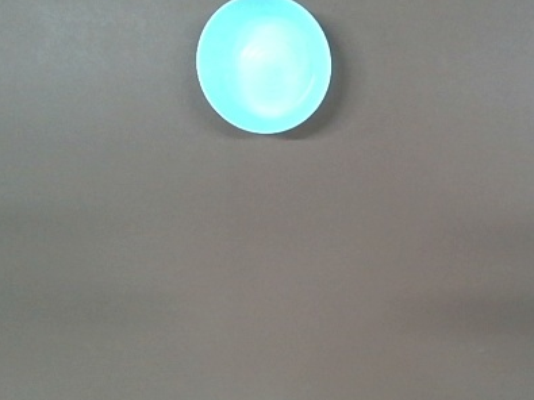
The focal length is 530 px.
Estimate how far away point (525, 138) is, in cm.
51.8
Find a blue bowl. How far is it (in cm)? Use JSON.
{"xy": [264, 57], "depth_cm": 48.6}
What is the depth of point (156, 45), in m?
0.500
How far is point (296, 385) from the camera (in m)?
0.585
